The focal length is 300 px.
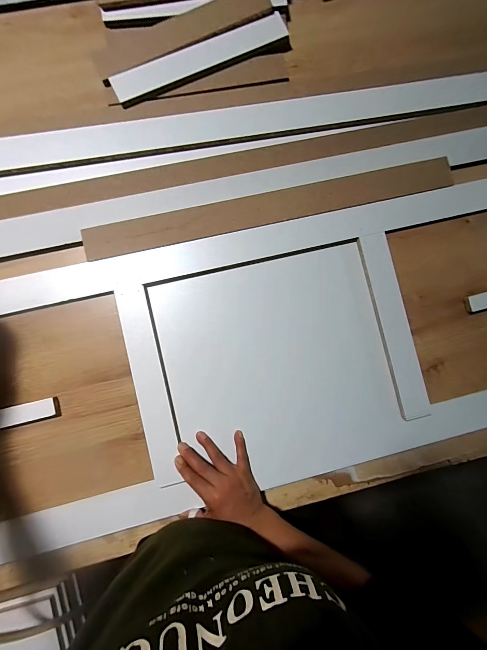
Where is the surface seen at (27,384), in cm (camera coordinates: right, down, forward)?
(-32.1, 8.8, 44.9)

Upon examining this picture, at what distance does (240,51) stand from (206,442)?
2.048ft

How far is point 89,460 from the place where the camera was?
1.457 feet

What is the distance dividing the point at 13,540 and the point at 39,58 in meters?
0.73

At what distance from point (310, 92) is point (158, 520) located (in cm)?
72.9

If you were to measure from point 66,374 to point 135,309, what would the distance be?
0.483 feet

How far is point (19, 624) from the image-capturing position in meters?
0.47

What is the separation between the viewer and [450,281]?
0.48 m

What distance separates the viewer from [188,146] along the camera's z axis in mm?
487

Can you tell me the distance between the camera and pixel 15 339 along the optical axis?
45.2 cm

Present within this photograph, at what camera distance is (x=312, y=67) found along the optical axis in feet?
1.70

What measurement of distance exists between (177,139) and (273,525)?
59.9cm

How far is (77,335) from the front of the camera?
468mm

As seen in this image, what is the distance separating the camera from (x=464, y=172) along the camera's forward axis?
509mm

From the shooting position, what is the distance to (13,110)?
0.47 metres

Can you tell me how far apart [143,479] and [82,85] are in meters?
0.61

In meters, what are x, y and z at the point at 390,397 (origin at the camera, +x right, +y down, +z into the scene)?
(0.238, 0.117, 0.490)

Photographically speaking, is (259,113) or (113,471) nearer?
(113,471)

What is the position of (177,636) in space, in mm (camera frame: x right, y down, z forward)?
(-46, 219, 213)
